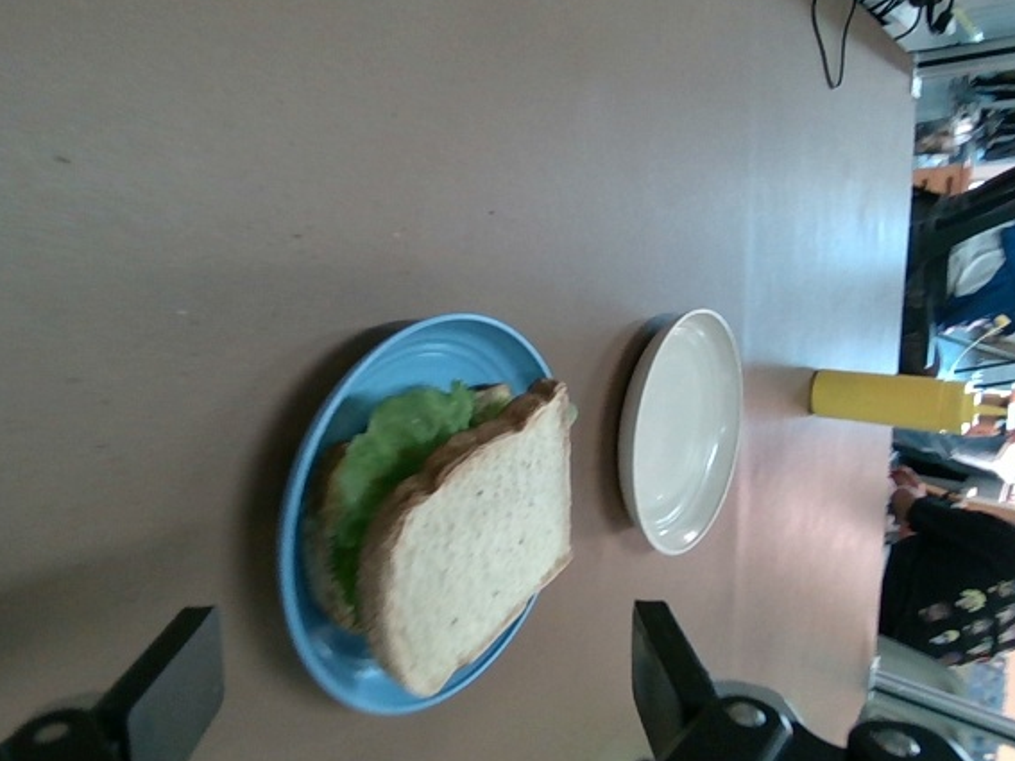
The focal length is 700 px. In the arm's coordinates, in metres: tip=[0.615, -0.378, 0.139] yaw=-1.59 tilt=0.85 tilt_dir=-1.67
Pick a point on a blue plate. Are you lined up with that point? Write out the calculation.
Blue plate: pixel (466, 348)
Going straight down, the gripper lands at: (151, 486)
Offset right in the picture ~ 0.163 m
Offset up in the picture ~ 0.035 m
Picture right, in the arm's axes = (cos(yaw), sin(yaw)) = (cos(-1.59), sin(-1.59)) = (-0.019, -1.000)
Picture up, in the arm's axes = (-sin(yaw), cos(yaw)) = (1.000, -0.019)
Move = offset right * picture right + offset up * picture up = 0.163 * (-0.019, -1.000) + 0.035 * (1.000, -0.019) = (0.032, -0.164) m
Target = tip + move = (0.615, -0.378) + (0.032, -0.164) = (0.647, -0.542) m
Length of the move = sqrt(0.032**2 + (-0.164)**2) = 0.167 m
Lined up (within 0.02 m)? 0.167 >= 0.02, so no
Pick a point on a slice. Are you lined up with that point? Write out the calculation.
Slice: pixel (466, 538)
Going straight down, the gripper lands at: (151, 486)
Offset right in the picture ~ 0.113 m
Offset up in the picture ~ -0.043 m
Picture right, in the arm's axes = (cos(yaw), sin(yaw)) = (cos(-1.59), sin(-1.59)) = (-0.019, -1.000)
Picture up, in the arm's axes = (-sin(yaw), cos(yaw)) = (1.000, -0.019)
Move = offset right * picture right + offset up * picture up = 0.113 * (-0.019, -1.000) + (-0.043) * (1.000, -0.019) = (-0.045, -0.112) m
Target = tip + move = (0.615, -0.378) + (-0.045, -0.112) = (0.570, -0.490) m
Length of the move = sqrt((-0.045)**2 + (-0.112)**2) = 0.121 m
Lined up (within 0.02 m)? 0.121 >= 0.02, so no
